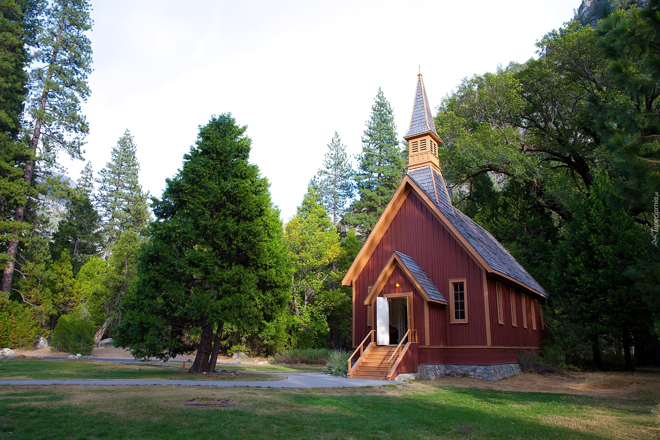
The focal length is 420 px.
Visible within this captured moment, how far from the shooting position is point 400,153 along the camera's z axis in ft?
153

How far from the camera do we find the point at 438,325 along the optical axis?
52.9ft

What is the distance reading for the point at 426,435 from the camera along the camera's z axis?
6059mm

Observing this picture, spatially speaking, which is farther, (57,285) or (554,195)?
(57,285)

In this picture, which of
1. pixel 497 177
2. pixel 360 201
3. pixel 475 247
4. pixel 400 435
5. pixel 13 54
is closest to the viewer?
pixel 400 435

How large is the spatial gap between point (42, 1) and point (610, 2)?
105 ft

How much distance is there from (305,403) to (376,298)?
8.32 m

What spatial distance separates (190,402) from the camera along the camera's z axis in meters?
7.52

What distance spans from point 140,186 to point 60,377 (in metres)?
38.7

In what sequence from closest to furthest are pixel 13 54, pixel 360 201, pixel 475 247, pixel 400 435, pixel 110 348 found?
pixel 400 435, pixel 475 247, pixel 13 54, pixel 110 348, pixel 360 201

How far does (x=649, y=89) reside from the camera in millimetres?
9039

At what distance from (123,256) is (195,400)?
29.2 metres

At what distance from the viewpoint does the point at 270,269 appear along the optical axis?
13.8m

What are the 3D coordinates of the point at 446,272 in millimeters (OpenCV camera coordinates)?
(4677, 2087, 16828)

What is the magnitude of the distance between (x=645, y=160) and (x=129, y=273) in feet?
112

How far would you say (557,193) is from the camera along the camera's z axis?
24703 millimetres

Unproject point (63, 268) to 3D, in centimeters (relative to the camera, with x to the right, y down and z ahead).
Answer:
(-2207, 399, 3472)

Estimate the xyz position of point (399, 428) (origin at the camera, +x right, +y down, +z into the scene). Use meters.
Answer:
(1.07, 3.21, 6.46)

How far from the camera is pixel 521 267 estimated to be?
23.8 meters

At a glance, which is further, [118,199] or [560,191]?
[118,199]

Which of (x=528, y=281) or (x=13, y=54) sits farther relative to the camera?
(x=13, y=54)

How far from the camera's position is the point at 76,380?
415 inches

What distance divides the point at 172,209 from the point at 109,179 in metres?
36.9
